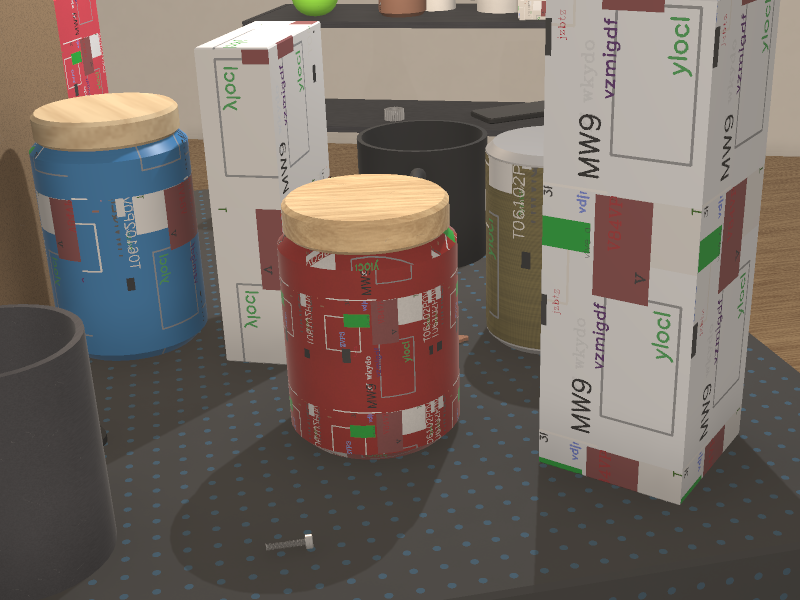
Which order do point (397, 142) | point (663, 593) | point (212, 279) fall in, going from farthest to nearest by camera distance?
point (397, 142), point (212, 279), point (663, 593)

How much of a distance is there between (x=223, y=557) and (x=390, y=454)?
9.4 centimetres

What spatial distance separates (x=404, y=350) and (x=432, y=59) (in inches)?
136.14

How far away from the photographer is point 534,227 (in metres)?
0.56

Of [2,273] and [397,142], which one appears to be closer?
[2,273]

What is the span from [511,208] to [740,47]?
0.18 metres

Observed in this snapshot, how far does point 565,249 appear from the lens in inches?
17.30

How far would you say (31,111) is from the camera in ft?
2.07

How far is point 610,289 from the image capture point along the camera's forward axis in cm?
43.4

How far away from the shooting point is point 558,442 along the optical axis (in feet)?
1.56

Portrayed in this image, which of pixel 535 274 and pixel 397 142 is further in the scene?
pixel 397 142

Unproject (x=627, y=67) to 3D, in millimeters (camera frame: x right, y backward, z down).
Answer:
(83, -398, -85)

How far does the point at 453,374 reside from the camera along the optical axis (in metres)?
0.50

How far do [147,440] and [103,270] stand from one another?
0.11 metres

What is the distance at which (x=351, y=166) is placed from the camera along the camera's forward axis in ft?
12.20

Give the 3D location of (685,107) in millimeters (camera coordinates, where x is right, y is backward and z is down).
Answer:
(102, -390, -69)

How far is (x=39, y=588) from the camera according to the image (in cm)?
40.5

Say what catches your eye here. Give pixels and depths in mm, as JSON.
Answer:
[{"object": "jar", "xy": [120, 221], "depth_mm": 563}, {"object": "box", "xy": [258, 165], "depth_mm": 545}]
